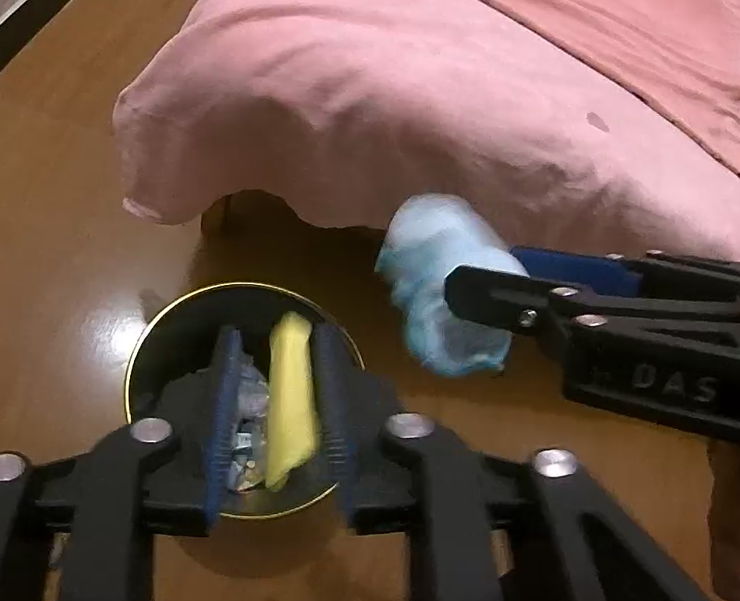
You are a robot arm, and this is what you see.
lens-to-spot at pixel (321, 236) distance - 84cm.
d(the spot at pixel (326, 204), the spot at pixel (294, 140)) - 10cm.
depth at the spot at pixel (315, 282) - 81cm.
